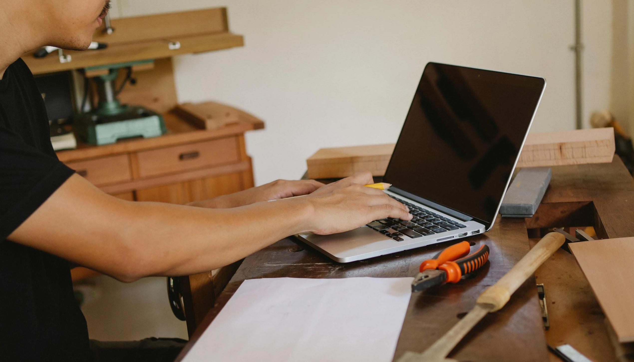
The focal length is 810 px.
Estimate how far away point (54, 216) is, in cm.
85.1
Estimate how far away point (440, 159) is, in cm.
111.3
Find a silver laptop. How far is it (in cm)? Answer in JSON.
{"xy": [447, 162], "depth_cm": 109.9}
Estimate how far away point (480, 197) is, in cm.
102.7
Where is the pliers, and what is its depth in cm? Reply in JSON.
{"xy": [449, 266], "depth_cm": 88.1}
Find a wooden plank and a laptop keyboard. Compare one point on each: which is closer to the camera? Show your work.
Wooden plank: at (529, 155), depth ≈ 121.7 cm
Laptop keyboard: at (416, 224), depth ≈ 103.1 cm
Depths: 103.1 < 121.7
Answer: laptop keyboard
